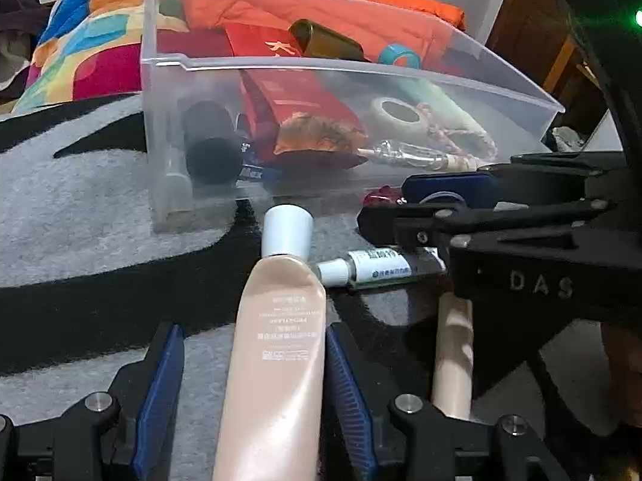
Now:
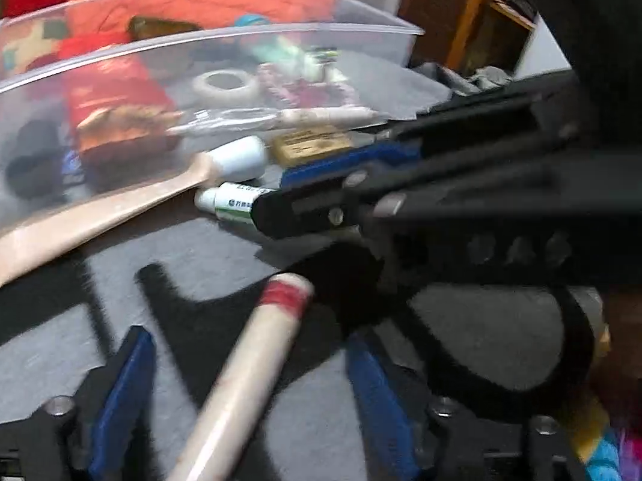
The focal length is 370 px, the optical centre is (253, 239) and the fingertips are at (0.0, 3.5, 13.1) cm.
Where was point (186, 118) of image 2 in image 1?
[373, 143]
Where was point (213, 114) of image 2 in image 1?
[395, 145]
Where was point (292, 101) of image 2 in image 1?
[449, 146]
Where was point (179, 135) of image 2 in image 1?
[365, 157]
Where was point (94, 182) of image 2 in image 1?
[274, 183]
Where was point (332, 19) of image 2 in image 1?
[490, 78]
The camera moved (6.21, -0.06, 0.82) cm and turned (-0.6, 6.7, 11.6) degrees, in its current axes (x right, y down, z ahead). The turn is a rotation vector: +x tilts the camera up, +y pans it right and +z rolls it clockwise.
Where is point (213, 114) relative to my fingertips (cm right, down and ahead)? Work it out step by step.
Same point in image 1: (395, 145)
Lens distortion: too large to triangulate
Estimated depth ≈ 17.2 cm
Right of the camera ≈ -1.9 cm
Down from the camera ≈ -6.1 cm
Offset = (right, down, depth) − fingertips = (-1.9, -6.1, 17.2) − (0.0, 3.5, 13.1) = (-1.9, -9.6, 4.1) cm
Between the fingers? no
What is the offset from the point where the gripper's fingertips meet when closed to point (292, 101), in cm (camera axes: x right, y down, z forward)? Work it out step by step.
Same point in image 1: (449, 146)
Lens distortion: too large to triangulate
Estimated depth ≈ 18.8 cm
Right of the camera ≈ 2.1 cm
Down from the camera ≈ -7.4 cm
Offset = (right, down, depth) − fingertips = (2.1, -7.4, 18.8) − (0.0, 3.5, 13.1) = (2.1, -10.9, 5.7) cm
Between the fingers? no
